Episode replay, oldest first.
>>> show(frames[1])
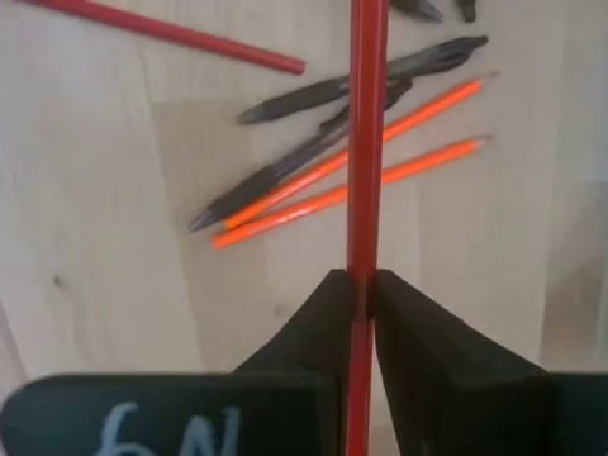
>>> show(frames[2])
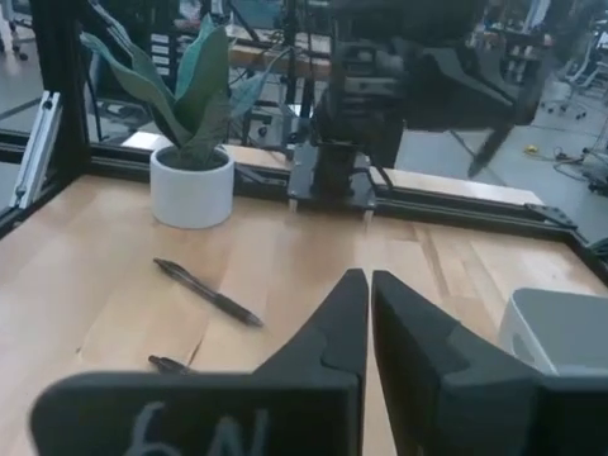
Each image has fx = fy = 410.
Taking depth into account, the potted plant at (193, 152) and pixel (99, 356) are 9.6 in apart.
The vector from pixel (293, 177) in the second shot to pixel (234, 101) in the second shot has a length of 6.7 in.
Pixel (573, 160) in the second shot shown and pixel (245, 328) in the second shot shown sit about 176.8 in from each other.
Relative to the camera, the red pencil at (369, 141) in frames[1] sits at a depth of 3.7 in.
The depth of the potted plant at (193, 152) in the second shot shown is 18.9 in.
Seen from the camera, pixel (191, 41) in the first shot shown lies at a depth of 7.9 in.
